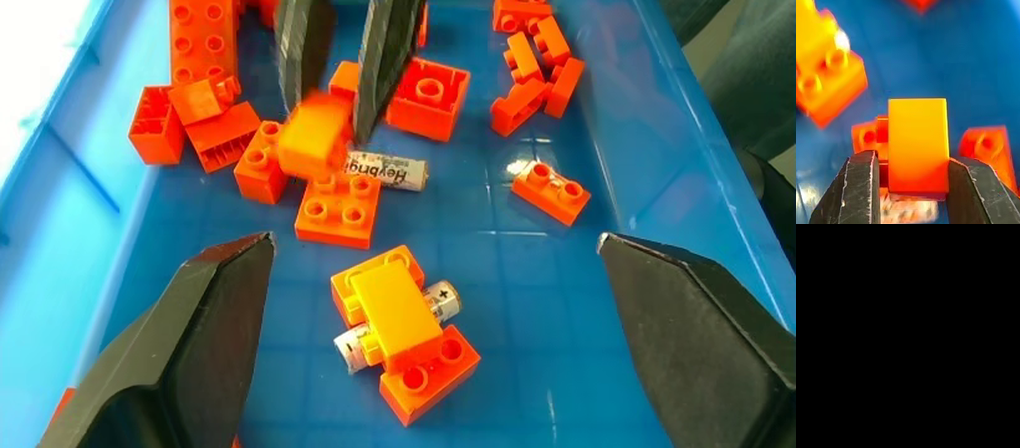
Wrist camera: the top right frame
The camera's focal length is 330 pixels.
A grasp on the small orange brick at (918, 147) requires a jaw opening of about 0.019 metres.
From the lens, the small orange brick at (918, 147) is about 0.098 metres away.
At its longest, the small orange brick at (918, 147) measures roughly 0.031 metres.
